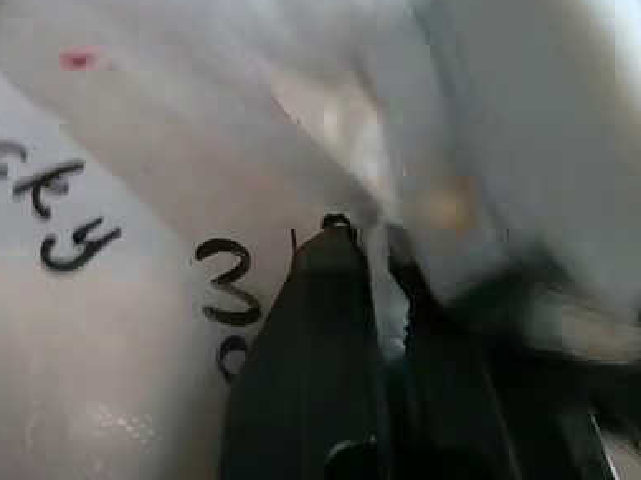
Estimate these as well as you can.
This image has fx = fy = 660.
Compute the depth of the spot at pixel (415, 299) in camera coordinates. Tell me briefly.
Maybe 2.8 inches.
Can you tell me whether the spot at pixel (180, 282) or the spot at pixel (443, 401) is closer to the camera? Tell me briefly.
The spot at pixel (443, 401), it seems.
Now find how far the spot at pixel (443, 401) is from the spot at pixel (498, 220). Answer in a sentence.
The distance is about 0.7 inches.
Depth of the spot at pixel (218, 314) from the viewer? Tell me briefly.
3.5 inches or so.
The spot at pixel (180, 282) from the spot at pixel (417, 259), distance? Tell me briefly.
About 1.3 inches, straight-line.
